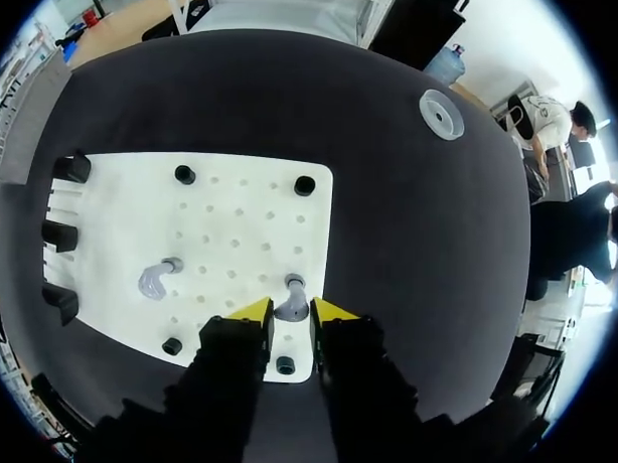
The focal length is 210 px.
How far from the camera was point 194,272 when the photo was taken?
0.403ft

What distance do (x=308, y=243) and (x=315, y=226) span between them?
12 mm

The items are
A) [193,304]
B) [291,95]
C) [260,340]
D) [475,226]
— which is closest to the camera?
[260,340]

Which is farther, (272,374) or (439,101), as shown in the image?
(439,101)

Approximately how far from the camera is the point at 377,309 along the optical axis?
0.149 meters

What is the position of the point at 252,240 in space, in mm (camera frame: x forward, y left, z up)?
(131, 36, -6)

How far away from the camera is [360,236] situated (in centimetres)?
15.1

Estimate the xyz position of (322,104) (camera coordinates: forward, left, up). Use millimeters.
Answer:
(155, -12, 106)

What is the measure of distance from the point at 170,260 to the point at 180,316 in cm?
4.2

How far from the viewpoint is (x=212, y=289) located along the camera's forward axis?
0.124 metres

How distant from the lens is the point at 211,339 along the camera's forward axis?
0.067 meters

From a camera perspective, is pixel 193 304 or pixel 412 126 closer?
pixel 193 304

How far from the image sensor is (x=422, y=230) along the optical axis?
0.530ft

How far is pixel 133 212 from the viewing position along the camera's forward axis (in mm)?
116

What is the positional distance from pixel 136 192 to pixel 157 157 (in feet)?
0.102

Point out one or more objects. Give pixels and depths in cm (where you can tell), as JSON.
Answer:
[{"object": "board", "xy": [230, 211], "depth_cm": 13.0}, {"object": "small white disc", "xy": [441, 113], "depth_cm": 17.9}, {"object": "lavender earbud", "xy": [291, 303]}]

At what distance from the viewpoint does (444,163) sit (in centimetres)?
17.4

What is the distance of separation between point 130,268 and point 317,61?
243 mm
